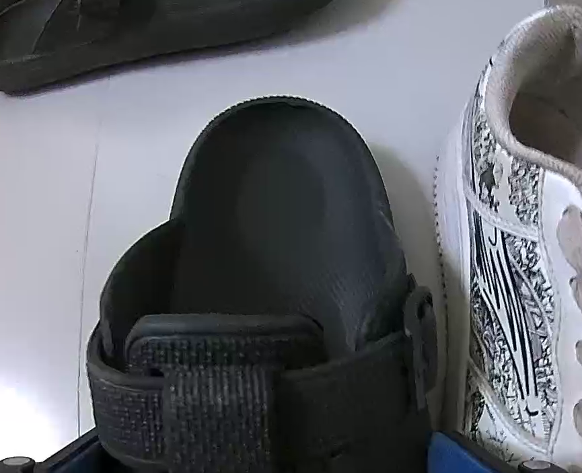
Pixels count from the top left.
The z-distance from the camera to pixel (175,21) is 294 millimeters.
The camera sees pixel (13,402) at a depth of 217 millimeters.
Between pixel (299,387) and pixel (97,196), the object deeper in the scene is pixel (97,196).
